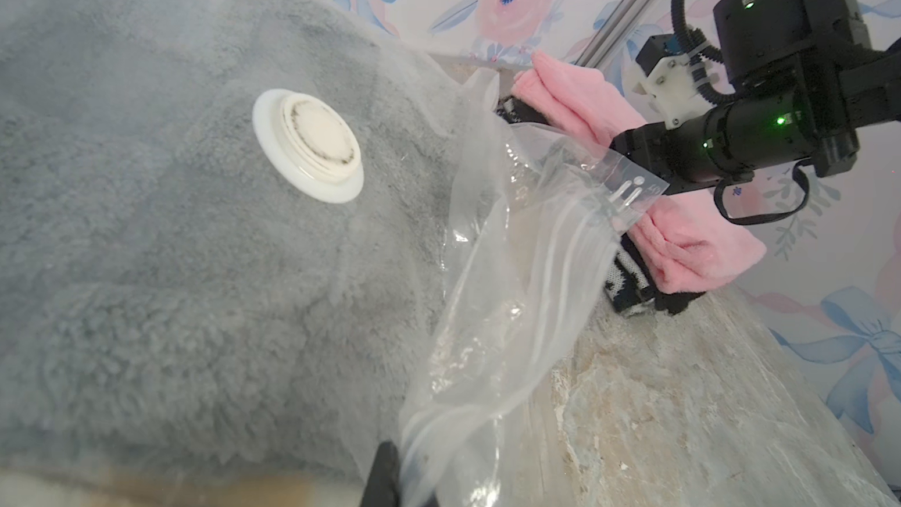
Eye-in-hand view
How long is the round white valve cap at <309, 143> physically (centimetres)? about 6.0 cm
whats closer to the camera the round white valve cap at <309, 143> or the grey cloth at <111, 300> the grey cloth
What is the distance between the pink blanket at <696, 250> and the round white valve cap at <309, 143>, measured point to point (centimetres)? about 42.5 cm
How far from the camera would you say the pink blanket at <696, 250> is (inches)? about 16.0 in
